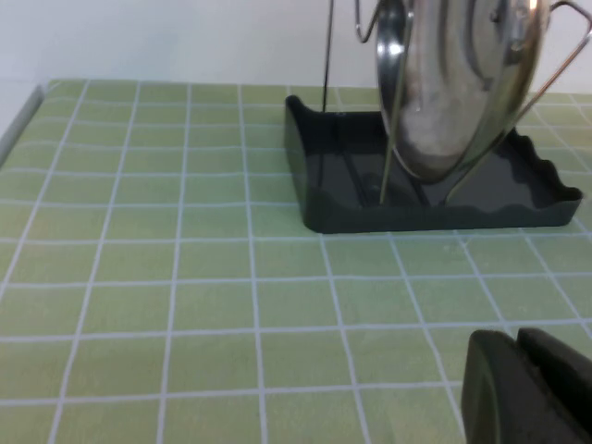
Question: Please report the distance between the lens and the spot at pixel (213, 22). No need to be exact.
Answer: 0.55 m

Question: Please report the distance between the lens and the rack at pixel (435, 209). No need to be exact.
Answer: 0.39 m

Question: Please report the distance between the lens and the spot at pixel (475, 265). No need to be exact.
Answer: 0.38 m

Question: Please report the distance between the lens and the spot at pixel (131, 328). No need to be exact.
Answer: 0.32 m

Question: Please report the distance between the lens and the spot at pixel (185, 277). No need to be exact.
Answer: 0.35 m

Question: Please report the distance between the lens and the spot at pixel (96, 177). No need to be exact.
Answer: 0.44 m

